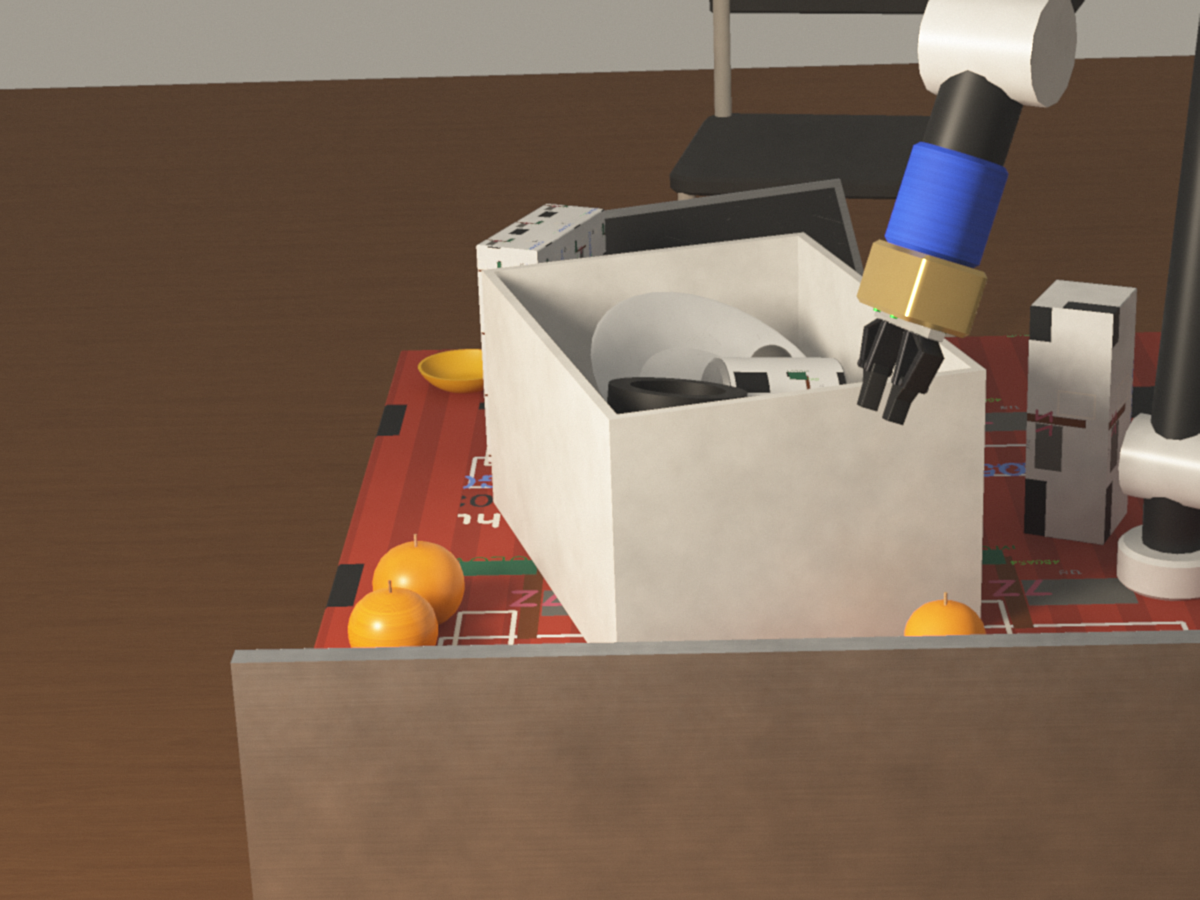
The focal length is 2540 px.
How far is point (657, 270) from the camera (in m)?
2.264
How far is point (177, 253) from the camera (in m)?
5.242
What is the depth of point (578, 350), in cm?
226.9
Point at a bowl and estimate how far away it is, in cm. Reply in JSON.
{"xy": [455, 370], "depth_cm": 262.5}
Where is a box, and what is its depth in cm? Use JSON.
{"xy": [1078, 409], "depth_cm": 213.6}
